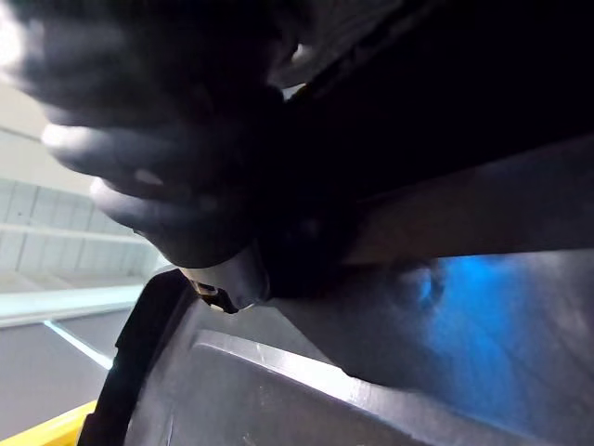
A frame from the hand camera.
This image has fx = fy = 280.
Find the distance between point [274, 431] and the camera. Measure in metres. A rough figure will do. 0.10 metres, roughly.
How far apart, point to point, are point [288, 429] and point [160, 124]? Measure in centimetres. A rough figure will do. Around 10 centimetres.
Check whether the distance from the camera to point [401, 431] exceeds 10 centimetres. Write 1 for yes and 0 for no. 0
